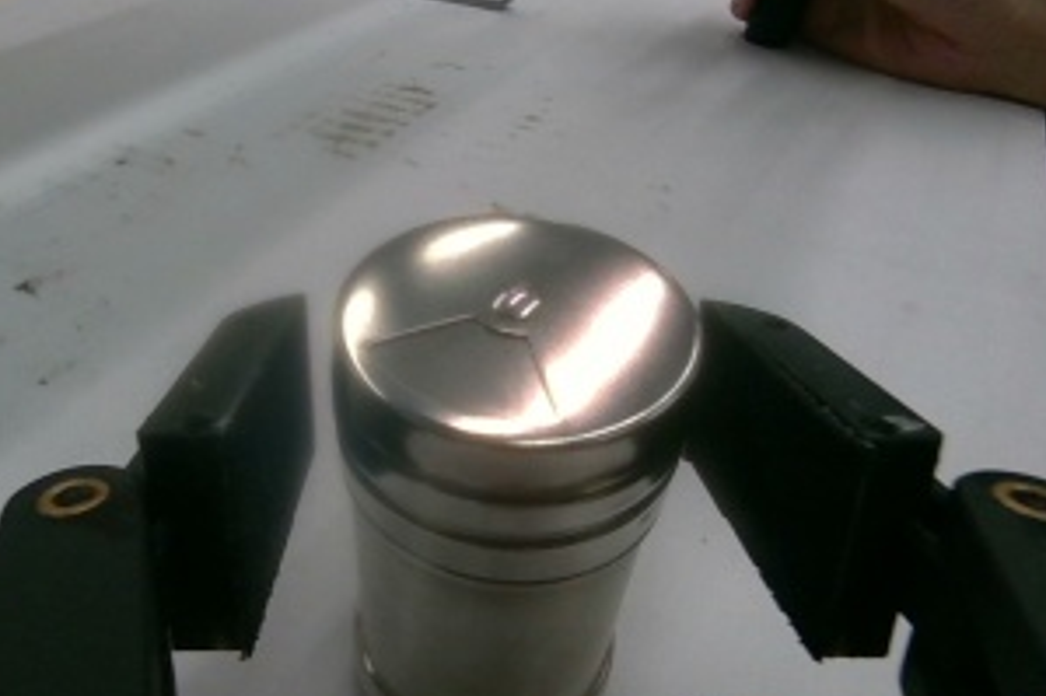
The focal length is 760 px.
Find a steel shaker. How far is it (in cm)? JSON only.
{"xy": [516, 330], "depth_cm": 7.7}
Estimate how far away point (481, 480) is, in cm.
6.8
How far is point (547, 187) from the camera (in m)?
0.265
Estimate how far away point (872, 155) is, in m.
0.291
